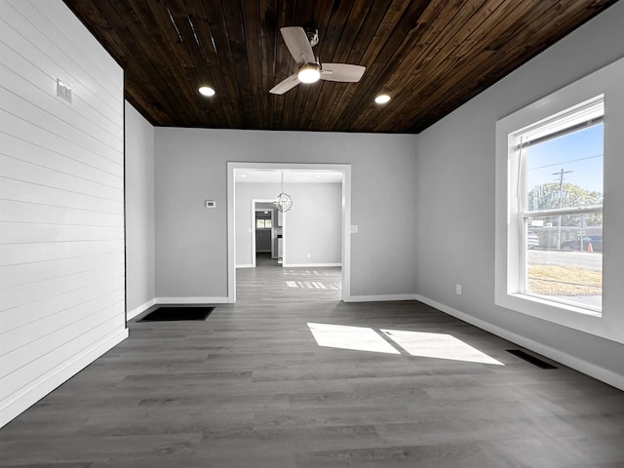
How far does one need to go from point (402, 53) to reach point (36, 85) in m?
2.69

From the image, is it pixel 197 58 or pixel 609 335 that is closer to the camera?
pixel 609 335

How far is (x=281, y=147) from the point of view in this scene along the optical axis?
16.4 feet

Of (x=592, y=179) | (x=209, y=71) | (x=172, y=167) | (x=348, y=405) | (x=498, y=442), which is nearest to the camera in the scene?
(x=498, y=442)

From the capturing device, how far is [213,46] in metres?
2.69

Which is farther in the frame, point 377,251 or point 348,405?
point 377,251

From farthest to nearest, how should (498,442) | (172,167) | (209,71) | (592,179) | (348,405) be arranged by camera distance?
(172,167) → (209,71) → (592,179) → (348,405) → (498,442)

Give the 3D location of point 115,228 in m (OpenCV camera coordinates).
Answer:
(-1.87, -0.05, 3.09)

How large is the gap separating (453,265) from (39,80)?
4.35 meters

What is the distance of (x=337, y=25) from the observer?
7.95 ft

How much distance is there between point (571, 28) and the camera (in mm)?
2455

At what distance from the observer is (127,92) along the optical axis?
11.9 ft

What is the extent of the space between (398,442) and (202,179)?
4289 mm

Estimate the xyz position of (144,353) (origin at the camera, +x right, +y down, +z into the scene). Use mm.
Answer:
(-1496, 1069, 2908)

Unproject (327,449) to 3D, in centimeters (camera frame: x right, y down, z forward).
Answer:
(7, 107, 161)

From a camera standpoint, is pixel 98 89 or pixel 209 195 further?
pixel 209 195

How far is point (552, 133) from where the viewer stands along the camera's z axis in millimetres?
2846

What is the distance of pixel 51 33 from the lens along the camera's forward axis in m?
2.16

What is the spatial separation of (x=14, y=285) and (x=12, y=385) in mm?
572

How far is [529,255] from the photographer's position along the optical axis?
3.15 metres

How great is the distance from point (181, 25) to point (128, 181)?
7.24 ft

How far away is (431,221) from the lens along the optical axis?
4750mm

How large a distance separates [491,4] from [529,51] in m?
0.87
